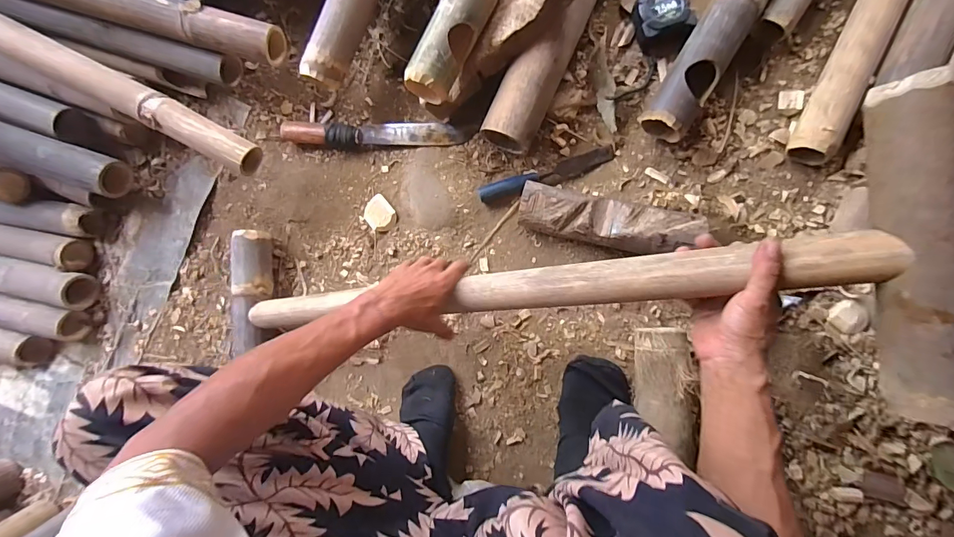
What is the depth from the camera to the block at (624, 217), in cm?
62.8
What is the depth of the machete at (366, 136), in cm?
70.7
